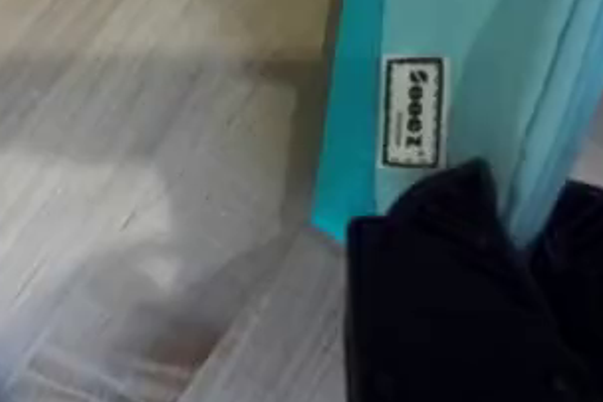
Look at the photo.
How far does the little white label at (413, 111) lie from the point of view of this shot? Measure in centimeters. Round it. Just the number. 20
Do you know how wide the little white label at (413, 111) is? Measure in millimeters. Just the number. 18
